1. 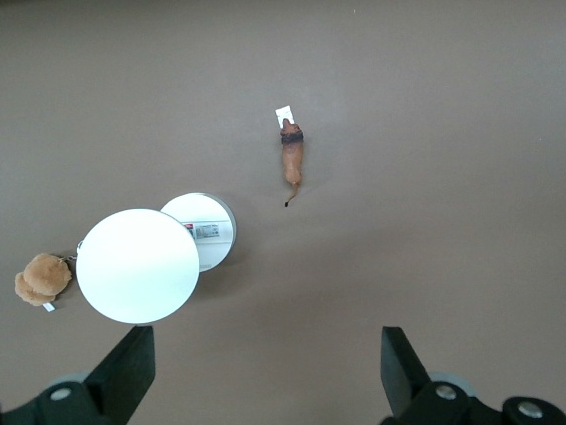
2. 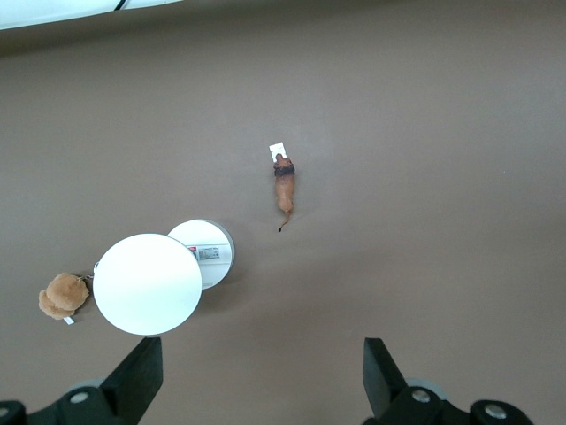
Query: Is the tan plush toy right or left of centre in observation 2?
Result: Left.
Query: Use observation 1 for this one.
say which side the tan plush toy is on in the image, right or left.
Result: Left.
